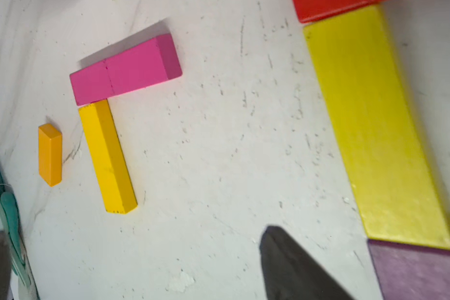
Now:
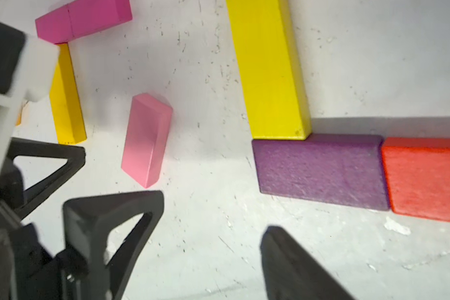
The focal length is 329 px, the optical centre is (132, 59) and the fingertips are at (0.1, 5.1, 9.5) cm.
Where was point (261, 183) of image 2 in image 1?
[387, 298]
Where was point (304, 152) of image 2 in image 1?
out of view
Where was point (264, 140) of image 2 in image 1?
[388, 241]
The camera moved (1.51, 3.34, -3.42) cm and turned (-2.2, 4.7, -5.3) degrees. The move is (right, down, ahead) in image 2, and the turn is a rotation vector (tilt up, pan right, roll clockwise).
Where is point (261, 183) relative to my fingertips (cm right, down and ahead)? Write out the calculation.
In image 1: (387, 298)
Lens distortion: small
With the camera's turn undone = (387, 298) rotated by (2.2, -4.7, 5.3) degrees = (320, 287)
Parallax in y = 287 - 183 = 104 px
Pixels from centre = 287 - 59 = 228 px
Depth = (focal length · move down - pixels from centre · move ahead) / parallax = (329 · 3.34 - 228 · (-3.42)) / 104 = (1098.86 - (-779.76)) / 104 = 1878.62 / 104 = 18.1 cm
Right of the camera ≈ 7.1 cm
Down from the camera ≈ 6.4 cm
From the fingertips = (right, down, depth) - fingertips = (7.1, 6.4, 18.1) - (0.1, 5.1, 9.5) = (7.0, 1.3, 8.6) cm
Between the fingers? no
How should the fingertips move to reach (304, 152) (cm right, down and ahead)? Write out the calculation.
In image 1: out of view, so can't triangulate
Estimated depth ≈ 16.8 cm
Right of the camera ≈ 8.8 cm
Down from the camera ≈ 4.4 cm
From the fingertips = (right, down, depth) - fingertips = (8.8, 4.4, 16.8) - (0.1, 5.1, 9.5) = (8.7, -0.7, 7.3) cm
Between the fingers? no
